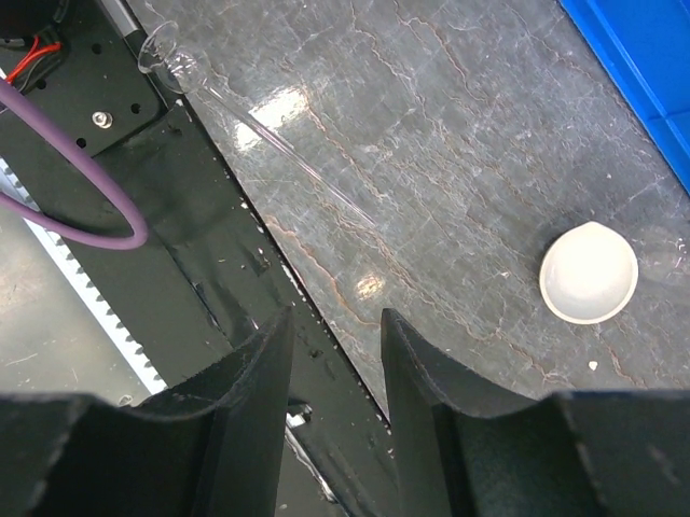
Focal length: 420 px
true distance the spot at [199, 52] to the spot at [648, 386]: 392 mm
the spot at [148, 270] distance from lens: 278 mm
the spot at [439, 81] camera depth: 271 mm
